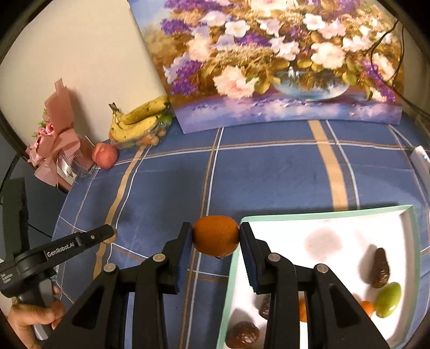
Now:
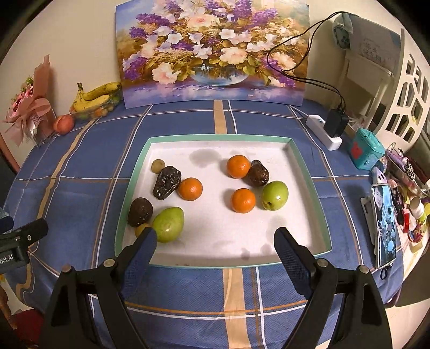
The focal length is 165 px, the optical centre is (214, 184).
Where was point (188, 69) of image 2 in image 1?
[269, 75]
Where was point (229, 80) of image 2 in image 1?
[327, 93]
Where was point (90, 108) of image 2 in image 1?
[134, 137]
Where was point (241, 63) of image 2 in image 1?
[339, 68]
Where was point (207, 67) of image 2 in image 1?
[296, 73]
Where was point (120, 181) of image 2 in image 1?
[203, 278]
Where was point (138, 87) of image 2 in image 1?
[196, 105]
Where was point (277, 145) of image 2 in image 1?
[397, 212]
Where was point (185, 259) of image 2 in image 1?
out of view
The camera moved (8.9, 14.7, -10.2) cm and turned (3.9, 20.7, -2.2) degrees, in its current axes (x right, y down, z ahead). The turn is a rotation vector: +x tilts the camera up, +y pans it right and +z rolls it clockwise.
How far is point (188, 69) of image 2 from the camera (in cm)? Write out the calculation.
Same point in image 1: (269, 75)
Lens distortion: too large to triangulate
Depth by eye ≈ 38.5 cm
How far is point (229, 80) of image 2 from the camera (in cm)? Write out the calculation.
Same point in image 1: (327, 93)
Lens distortion: too large to triangulate
Depth by eye ≈ 41.3 cm
